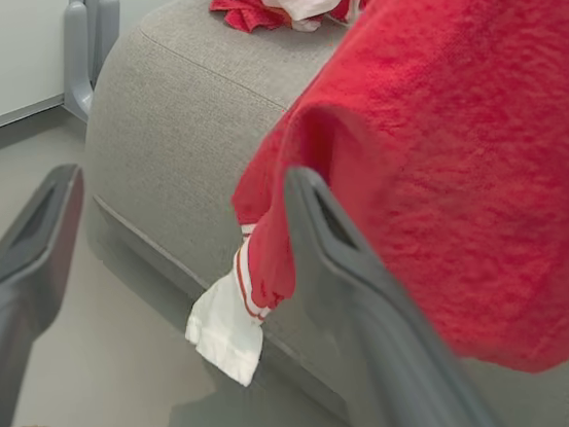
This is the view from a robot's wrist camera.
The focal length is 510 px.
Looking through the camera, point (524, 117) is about 213 mm away.
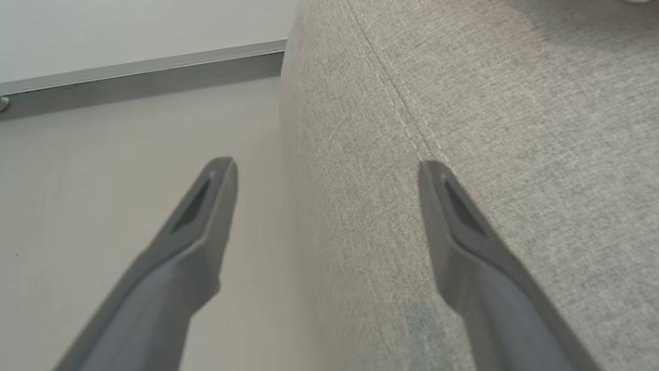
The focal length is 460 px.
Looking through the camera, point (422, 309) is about 162 mm away.
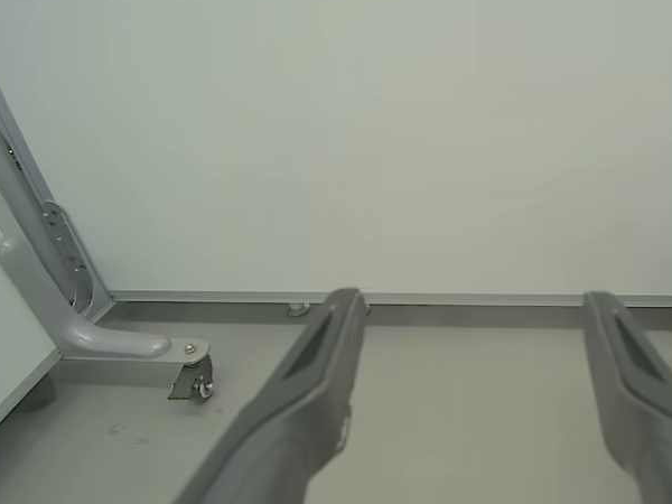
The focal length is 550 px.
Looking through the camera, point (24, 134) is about 818 mm away.
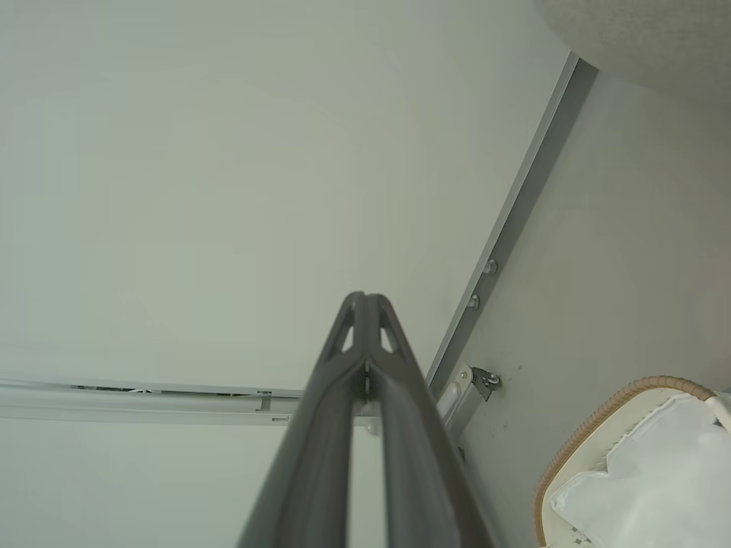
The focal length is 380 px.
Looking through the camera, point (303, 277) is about 750 mm away.
